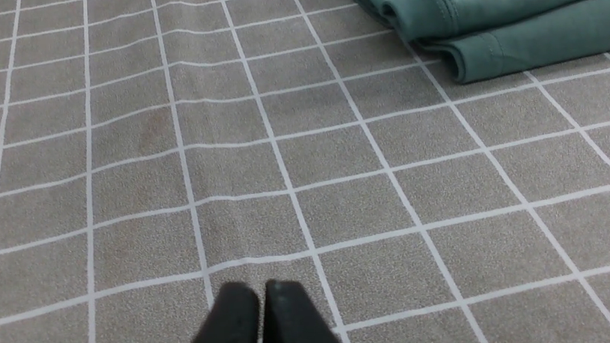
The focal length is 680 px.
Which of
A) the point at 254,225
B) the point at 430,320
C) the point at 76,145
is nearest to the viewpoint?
the point at 430,320

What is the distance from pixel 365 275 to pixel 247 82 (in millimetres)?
152

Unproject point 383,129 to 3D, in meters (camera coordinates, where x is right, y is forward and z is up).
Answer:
(0.039, 0.346, 0.021)

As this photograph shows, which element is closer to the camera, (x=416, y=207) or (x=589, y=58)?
(x=416, y=207)

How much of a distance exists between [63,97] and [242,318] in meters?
0.32

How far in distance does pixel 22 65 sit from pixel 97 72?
0.170ft

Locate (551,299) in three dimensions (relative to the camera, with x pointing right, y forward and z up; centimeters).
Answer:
(9.2, 26.7, -4.9)

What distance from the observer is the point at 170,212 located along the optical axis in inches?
12.03

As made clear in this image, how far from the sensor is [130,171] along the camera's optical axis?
0.33 m

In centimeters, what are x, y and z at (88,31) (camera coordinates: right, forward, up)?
(-14.3, 43.7, 9.3)

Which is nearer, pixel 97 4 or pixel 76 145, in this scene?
pixel 76 145

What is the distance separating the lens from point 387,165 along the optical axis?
32.6cm

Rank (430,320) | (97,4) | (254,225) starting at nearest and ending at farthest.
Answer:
(430,320) < (254,225) < (97,4)

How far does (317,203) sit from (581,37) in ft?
0.57

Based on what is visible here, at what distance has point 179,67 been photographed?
391mm

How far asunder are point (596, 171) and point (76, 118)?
10.32 inches

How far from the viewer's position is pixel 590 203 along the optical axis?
0.30 m

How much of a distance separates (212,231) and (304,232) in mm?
41

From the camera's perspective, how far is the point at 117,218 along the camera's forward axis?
30.5cm

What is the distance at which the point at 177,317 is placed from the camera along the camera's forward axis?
0.864 feet

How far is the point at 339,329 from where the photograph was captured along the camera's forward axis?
0.26 meters

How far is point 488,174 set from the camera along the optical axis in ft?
1.05
